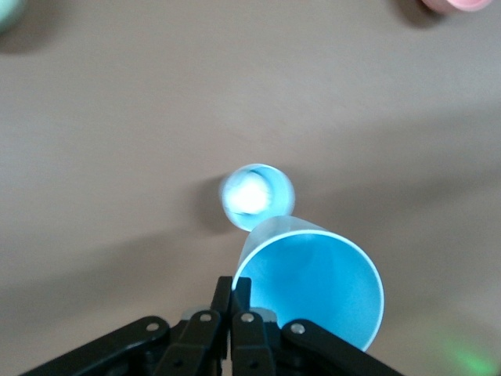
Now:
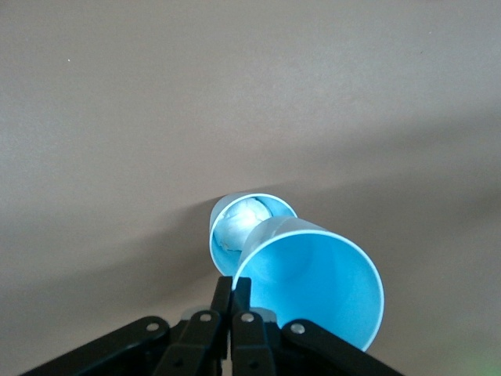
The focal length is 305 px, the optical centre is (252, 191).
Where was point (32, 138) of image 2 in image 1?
[95, 123]
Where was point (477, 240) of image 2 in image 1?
[430, 218]
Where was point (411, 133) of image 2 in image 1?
[377, 132]
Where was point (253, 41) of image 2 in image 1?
[259, 58]
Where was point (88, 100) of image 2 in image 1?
[137, 97]
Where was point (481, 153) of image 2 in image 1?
[432, 149]
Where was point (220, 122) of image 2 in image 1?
[233, 117]
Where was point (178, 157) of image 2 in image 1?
[201, 142]
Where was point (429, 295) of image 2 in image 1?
[393, 262]
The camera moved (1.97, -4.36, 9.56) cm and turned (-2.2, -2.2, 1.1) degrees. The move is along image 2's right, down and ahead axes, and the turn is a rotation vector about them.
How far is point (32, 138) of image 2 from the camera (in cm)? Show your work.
Same point in image 1: (95, 123)
Lens distortion: small
With the camera's turn undone = (95, 123) rotated by (2.2, 2.2, -1.1) degrees = (107, 115)
Disparity in x = 107 - 32 = 75 px
Pixels from centre = 107 - 252 = -145 px
Depth = (focal length · move right - pixels from centre · move ahead) / disparity = (305 · 1.97 - (-145) · 9.56) / 75 = (600.85 - (-1386.2)) / 75 = 1987.05 / 75 = 26.5 cm
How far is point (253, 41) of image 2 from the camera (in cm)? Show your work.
Same point in image 1: (259, 58)
Lens distortion: small
With the camera's turn undone = (259, 58) rotated by (2.2, 2.2, -1.1) degrees = (268, 43)
Disparity in x = 268 - 253 = 15 px
Pixels from centre = 268 - 252 = 16 px
Depth = (focal length · move right - pixels from centre · move ahead) / disparity = (305 · 1.97 - 16 · 9.56) / 15 = (600.85 - 152.96) / 15 = 447.89 / 15 = 29.9 cm
